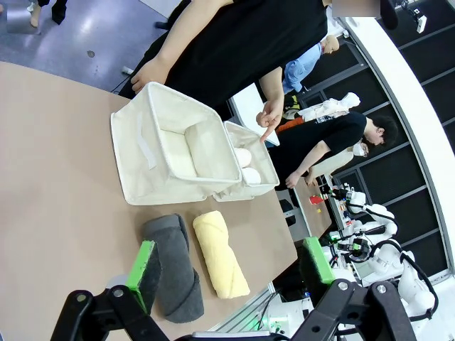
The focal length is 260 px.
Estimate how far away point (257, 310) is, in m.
0.949
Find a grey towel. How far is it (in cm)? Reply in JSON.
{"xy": [179, 296], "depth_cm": 41.9}
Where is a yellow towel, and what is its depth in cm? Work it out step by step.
Pixel: (229, 283)
Opposite edges: (205, 261), (233, 251)
Apparent size = √((233 − 205)² + (261 − 251)²) = 30 px
True size ≈ 7.0 cm
Distance from the camera = focal length × true size / apparent size = 260 × 7.0 / 30 = 60.7 cm
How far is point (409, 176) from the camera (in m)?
3.750
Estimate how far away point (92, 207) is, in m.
0.410
